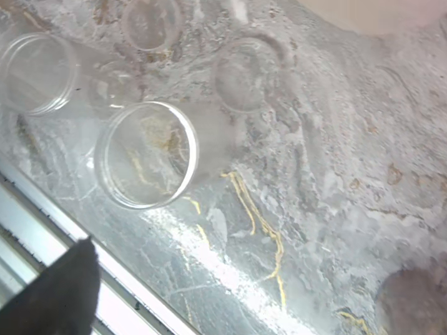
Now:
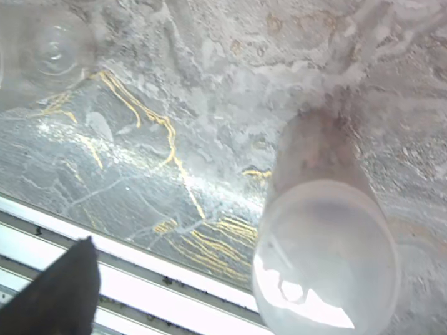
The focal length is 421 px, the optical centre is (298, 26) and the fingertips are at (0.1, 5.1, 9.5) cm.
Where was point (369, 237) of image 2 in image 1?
out of view
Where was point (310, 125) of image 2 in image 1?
[415, 287]
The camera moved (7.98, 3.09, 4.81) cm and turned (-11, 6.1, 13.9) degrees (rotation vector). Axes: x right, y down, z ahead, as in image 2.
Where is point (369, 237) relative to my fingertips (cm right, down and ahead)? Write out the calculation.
In image 1: out of view, so can't triangulate
Depth by eye ≈ 15.3 cm
Right of the camera ≈ 2.6 cm
Down from the camera ≈ 7.2 cm
Offset = (right, down, depth) - fingertips = (2.6, 7.2, 15.3) - (0.1, 5.1, 9.5) = (2.5, 2.1, 5.8) cm
Would the fingertips close on that exact spot? no
